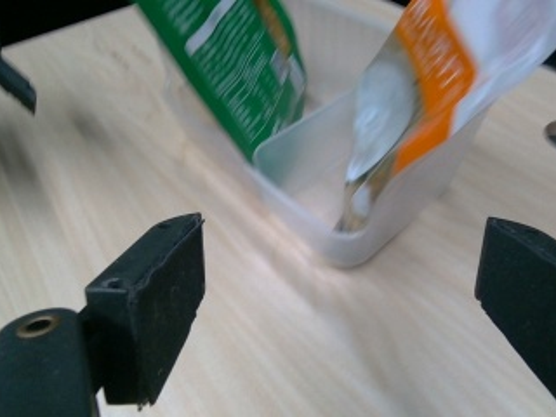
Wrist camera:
The depth at the point at [324, 310] is 9.5 inches.
Of the point at [431, 25] and the point at [400, 258], the camera is closer to the point at [431, 25].
The point at [471, 174] has a depth from the camera of 11.7 inches.
In this image, the depth of the point at [504, 185] is roughly 11.3 inches.
When the point at [108, 205] and the point at [205, 383] are compared by camera distance, the farther is the point at [108, 205].
